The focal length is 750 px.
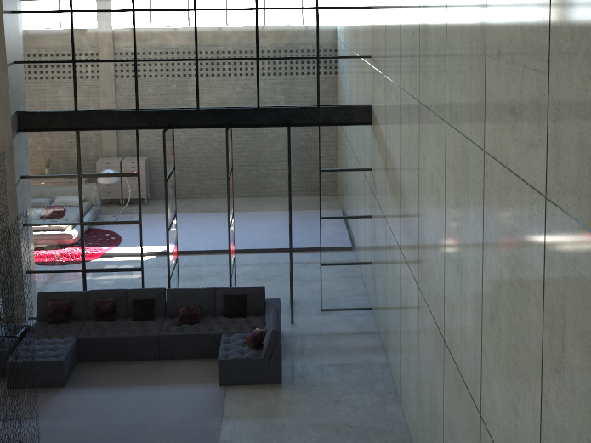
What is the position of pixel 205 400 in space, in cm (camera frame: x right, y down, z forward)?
(-130, 254, 1153)

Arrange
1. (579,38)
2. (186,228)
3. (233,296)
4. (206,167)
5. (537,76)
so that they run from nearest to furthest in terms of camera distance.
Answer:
(579,38) < (537,76) < (233,296) < (186,228) < (206,167)

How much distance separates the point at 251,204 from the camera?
837 inches

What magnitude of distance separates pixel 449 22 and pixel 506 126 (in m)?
1.97

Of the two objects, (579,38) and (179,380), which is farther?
(179,380)

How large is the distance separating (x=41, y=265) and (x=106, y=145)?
2.53m

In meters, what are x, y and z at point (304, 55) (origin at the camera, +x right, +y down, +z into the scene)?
(0.16, -2.92, 13.02)

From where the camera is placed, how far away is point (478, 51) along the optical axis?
6.01 m

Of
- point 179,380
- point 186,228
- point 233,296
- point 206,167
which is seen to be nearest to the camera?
point 179,380

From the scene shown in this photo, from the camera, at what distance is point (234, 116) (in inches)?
524

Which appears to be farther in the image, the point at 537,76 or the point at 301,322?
the point at 301,322

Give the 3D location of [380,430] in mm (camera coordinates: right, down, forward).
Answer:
(1148, 2750, 10735)

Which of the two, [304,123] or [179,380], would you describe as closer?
[179,380]

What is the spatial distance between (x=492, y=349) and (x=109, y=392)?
724 centimetres

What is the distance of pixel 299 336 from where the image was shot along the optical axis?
13.4 m

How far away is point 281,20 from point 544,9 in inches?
348

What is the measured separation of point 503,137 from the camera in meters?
5.48

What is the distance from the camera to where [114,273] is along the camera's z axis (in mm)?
14121

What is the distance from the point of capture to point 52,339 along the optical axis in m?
12.5

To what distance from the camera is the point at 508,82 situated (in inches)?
208

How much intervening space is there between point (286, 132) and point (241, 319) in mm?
9313

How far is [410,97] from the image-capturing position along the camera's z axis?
930 cm

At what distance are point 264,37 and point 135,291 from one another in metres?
4.89
